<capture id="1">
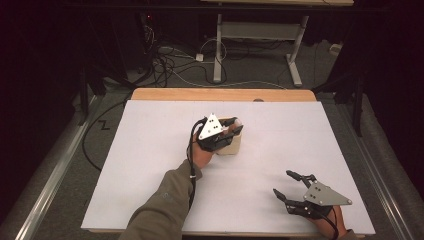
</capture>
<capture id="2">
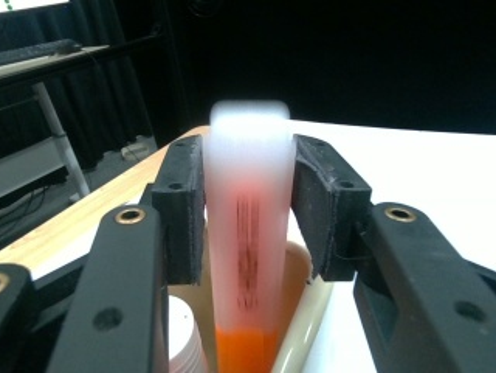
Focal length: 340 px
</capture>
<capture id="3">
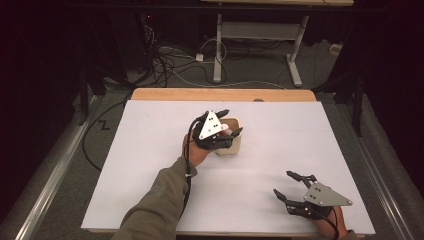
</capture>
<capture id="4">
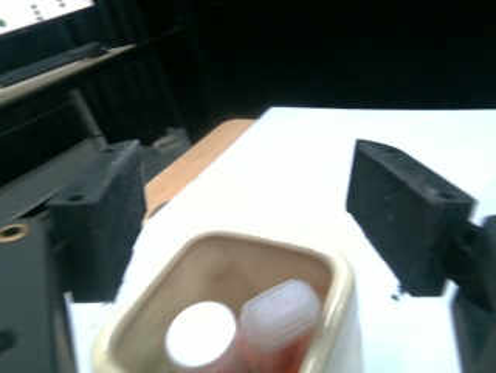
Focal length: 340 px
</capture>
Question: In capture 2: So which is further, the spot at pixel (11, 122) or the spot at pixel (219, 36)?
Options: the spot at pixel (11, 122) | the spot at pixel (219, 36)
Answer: the spot at pixel (11, 122)

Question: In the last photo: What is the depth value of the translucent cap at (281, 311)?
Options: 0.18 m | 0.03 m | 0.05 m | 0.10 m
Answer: 0.10 m

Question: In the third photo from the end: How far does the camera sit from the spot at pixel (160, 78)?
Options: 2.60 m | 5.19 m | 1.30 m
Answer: 1.30 m

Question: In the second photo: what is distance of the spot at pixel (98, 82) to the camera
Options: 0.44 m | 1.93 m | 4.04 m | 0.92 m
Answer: 1.93 m

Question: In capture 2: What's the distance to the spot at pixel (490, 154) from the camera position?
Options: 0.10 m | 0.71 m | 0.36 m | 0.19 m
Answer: 0.36 m

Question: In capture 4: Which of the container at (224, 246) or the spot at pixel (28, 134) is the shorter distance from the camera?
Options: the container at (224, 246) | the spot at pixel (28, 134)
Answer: the container at (224, 246)

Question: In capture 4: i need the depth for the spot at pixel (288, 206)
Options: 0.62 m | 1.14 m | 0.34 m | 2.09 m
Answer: 0.34 m

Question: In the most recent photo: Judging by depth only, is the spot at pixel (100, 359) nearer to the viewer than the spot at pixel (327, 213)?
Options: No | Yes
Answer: Yes

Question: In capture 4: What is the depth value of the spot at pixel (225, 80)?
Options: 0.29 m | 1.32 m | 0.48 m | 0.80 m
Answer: 1.32 m

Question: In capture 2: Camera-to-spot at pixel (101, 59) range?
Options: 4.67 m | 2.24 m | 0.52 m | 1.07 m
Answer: 1.07 m

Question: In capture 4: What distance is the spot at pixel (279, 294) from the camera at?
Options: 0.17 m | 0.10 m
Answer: 0.10 m

